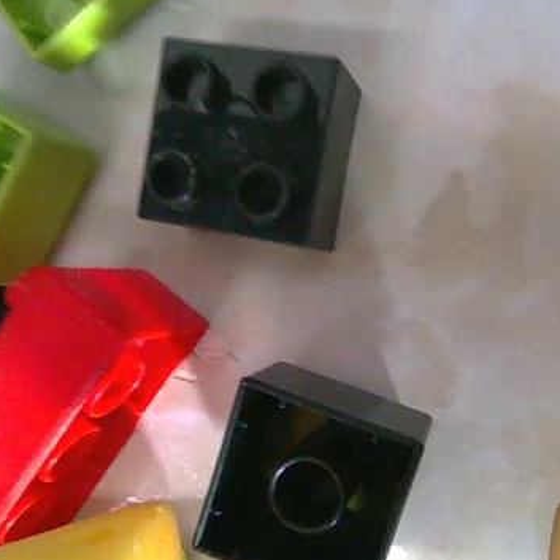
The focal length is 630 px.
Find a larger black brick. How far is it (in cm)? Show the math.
Position in the image: (248, 143)
Opposite edges: (152, 123), (347, 157)
Apparent span = √((347 − 152)² + (157 − 123)²) = 198 px
Physical span ≈ 3.4 cm
Distance = focal length × physical span / apparent span = 630 × 3.4 / 198 = 10.8 cm
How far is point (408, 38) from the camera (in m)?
0.117
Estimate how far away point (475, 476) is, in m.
0.119
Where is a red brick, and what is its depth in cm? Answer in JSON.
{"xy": [29, 419], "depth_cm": 10.1}
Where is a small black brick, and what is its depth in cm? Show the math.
Position in the image: (314, 487)
Opposite edges: (220, 455), (400, 518)
Apparent span = √((400 − 220)² + (518 − 455)²) = 191 px
Physical span ≈ 3.2 cm
Distance = focal length × physical span / apparent span = 630 × 3.2 / 191 = 10.6 cm
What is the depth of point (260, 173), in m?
0.102
